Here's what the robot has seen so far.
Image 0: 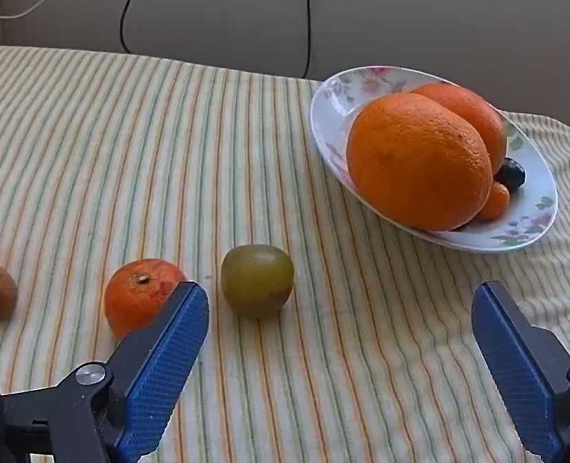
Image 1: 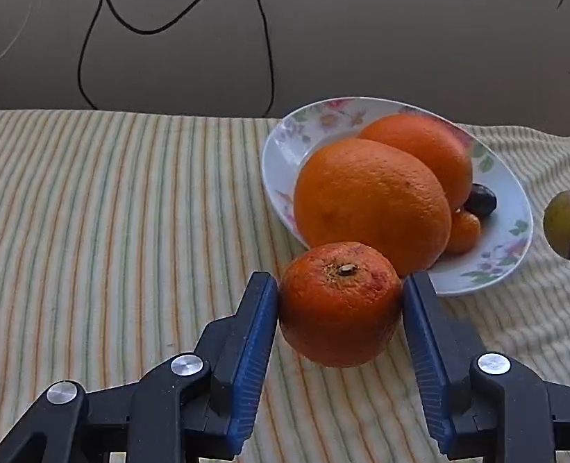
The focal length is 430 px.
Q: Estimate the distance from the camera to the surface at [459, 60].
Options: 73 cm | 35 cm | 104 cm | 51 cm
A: 51 cm
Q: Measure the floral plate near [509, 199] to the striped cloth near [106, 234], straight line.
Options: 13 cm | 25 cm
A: 25 cm
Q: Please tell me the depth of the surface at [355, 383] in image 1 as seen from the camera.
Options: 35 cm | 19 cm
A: 19 cm
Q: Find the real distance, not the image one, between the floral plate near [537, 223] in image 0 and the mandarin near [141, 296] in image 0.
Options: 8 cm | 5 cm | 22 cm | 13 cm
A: 22 cm
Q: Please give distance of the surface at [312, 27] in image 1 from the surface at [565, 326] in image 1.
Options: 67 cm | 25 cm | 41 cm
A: 41 cm
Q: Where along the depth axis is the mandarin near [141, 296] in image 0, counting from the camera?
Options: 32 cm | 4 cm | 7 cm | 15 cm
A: 15 cm
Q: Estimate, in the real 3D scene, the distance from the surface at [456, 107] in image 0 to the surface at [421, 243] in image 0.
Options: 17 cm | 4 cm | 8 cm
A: 8 cm
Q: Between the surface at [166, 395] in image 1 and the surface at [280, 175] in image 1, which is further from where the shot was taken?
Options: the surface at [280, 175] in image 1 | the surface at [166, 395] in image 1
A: the surface at [280, 175] in image 1
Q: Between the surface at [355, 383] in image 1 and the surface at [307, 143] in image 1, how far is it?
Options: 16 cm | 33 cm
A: 16 cm
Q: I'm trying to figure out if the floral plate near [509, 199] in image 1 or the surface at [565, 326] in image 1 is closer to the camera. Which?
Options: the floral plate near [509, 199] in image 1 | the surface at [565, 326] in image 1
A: the surface at [565, 326] in image 1
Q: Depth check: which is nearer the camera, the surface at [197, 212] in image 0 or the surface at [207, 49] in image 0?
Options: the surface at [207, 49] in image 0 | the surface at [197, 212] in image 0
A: the surface at [197, 212] in image 0
